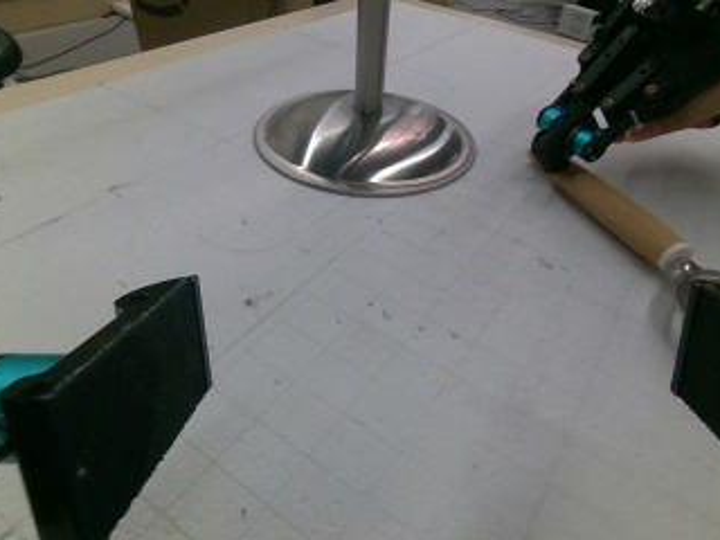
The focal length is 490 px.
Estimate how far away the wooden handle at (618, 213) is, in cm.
25.9
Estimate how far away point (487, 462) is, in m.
0.168
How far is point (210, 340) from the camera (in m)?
0.195
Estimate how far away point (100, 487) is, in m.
0.060
